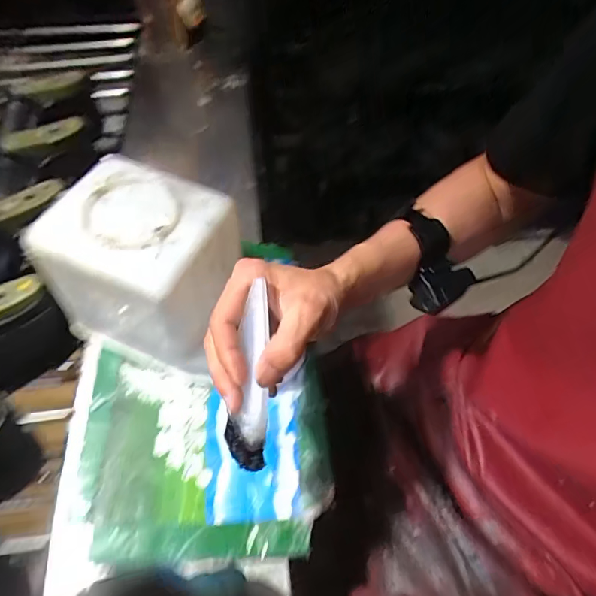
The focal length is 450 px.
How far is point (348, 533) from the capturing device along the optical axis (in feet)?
1.760

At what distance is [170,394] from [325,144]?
1022mm

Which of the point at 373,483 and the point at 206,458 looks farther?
the point at 373,483

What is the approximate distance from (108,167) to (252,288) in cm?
21.6

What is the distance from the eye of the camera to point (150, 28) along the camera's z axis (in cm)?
102.2

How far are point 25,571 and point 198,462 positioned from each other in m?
0.196

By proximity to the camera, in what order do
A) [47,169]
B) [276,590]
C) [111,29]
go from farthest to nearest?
[111,29] > [47,169] > [276,590]

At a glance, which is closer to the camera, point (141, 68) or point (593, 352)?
point (593, 352)

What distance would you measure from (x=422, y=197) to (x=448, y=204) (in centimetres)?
3.3

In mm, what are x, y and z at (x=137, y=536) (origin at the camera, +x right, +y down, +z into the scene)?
(-143, 213, 399)

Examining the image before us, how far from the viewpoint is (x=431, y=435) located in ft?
1.781

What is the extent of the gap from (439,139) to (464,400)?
3.505ft

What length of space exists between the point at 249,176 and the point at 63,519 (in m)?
1.099

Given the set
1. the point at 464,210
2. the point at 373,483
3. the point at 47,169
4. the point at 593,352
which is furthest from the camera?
the point at 47,169

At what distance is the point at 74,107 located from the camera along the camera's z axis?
79.1cm

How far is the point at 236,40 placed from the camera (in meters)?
0.838

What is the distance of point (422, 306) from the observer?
16.58 inches

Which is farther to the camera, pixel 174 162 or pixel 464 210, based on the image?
pixel 174 162

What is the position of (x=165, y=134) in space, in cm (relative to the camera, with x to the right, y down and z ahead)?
(-30.3, -37.5, 102.6)

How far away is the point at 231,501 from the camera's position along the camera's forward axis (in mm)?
424

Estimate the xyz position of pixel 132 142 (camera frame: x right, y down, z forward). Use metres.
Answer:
(-0.349, -0.328, 0.946)

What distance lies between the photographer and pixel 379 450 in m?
0.572

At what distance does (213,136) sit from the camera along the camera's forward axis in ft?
3.521
